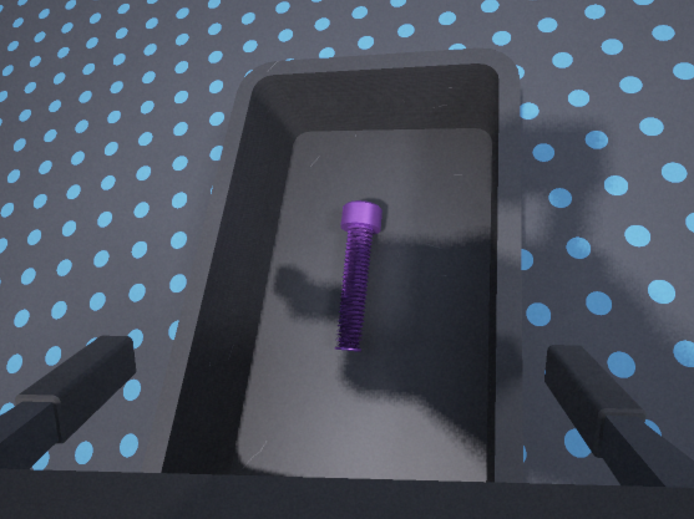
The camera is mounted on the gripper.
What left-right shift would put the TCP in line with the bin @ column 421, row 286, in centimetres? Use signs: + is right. 3.0
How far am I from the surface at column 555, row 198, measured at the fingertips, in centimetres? 13.1
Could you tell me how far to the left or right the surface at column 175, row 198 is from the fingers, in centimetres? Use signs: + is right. -10.6
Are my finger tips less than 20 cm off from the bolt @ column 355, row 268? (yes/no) yes
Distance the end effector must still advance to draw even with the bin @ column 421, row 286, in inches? 3.0
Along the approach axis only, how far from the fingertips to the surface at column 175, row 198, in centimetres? 13.2
